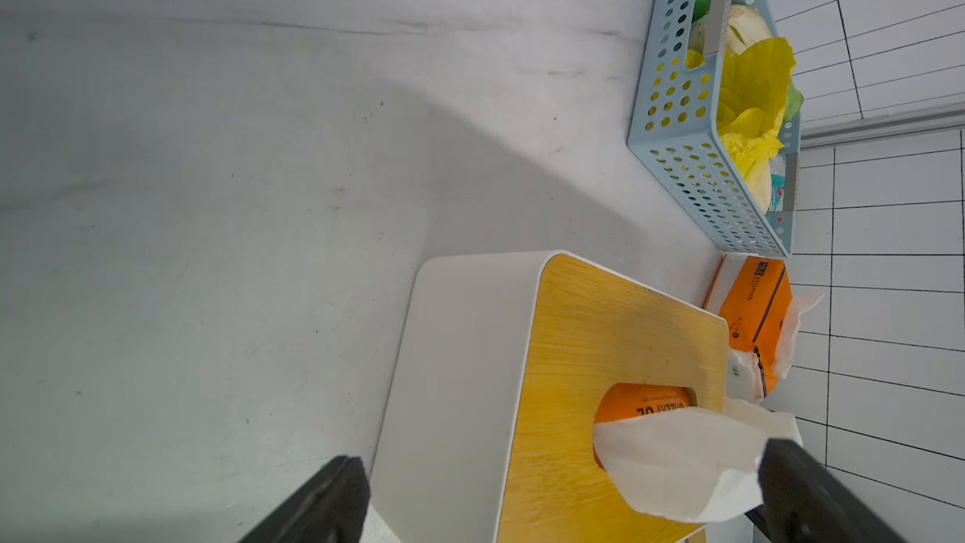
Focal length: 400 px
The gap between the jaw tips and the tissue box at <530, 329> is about 6 centimeters.
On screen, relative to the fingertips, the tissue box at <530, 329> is higher.
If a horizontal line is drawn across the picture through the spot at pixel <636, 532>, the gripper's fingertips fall above it.
